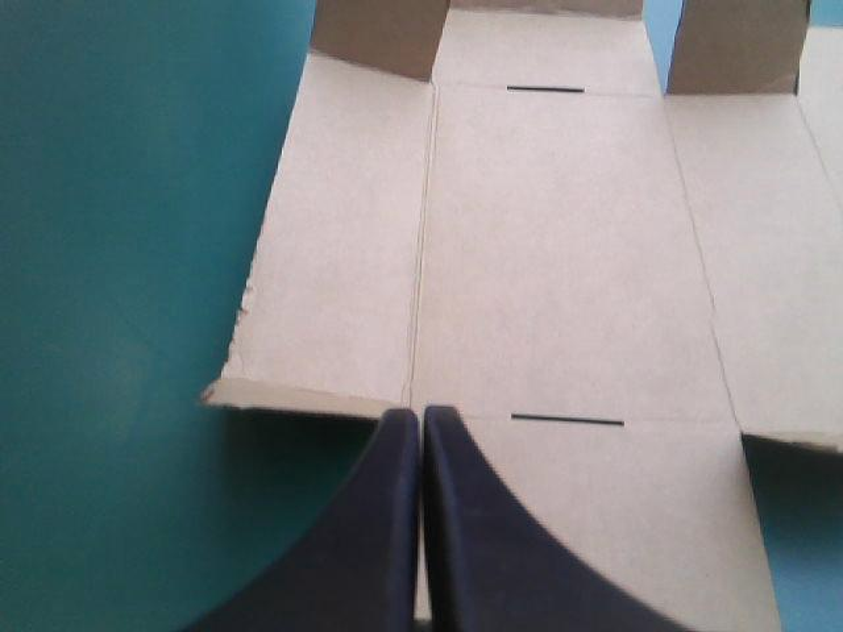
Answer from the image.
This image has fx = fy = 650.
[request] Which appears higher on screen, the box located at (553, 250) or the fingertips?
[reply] the box located at (553, 250)
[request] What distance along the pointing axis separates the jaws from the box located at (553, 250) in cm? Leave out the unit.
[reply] 27.7
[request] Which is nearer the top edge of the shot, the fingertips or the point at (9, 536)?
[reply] the fingertips
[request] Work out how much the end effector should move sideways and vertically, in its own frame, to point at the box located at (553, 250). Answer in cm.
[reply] right: 8.5 and down: 5.0
